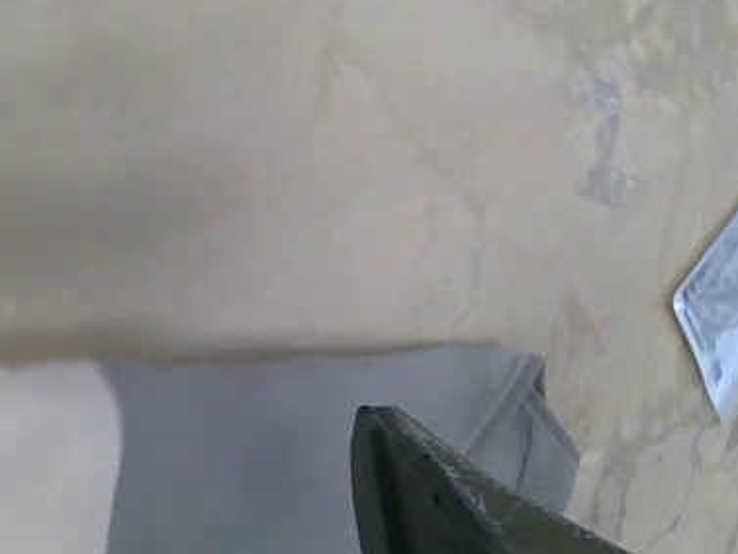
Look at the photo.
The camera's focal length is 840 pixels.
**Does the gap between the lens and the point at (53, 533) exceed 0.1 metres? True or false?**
true

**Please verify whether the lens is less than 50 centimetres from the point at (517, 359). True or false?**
true

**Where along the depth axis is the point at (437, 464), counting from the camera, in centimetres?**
12 centimetres

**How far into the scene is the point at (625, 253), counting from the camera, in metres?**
0.40 metres

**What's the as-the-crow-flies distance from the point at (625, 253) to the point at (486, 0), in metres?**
0.13 metres

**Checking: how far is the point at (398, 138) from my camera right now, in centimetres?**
31 centimetres

